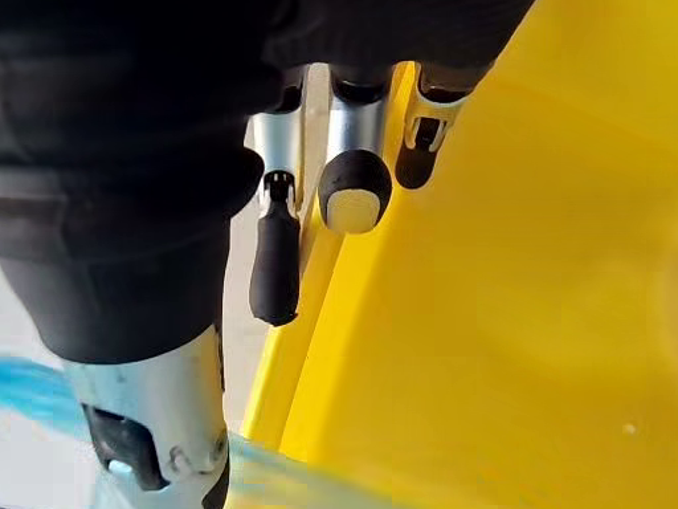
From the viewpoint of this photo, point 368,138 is 11.6 centimeters away.
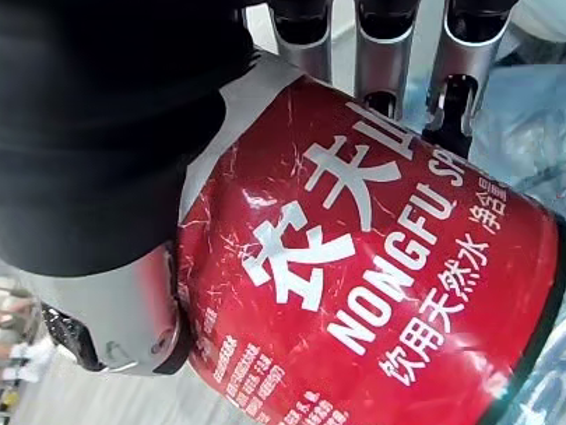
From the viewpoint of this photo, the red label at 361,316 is 7.3 centimeters away.
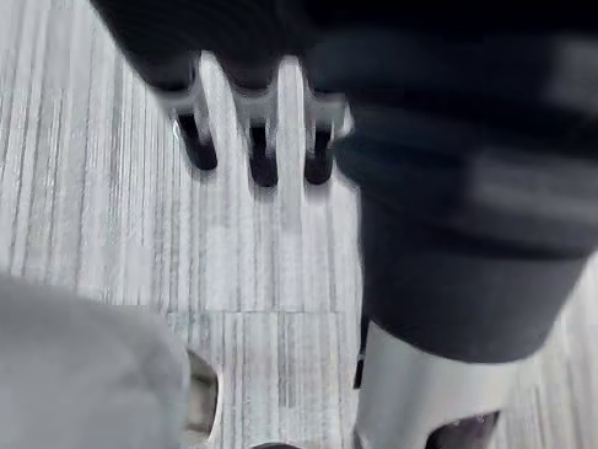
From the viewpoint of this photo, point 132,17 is 7.1 centimeters away.
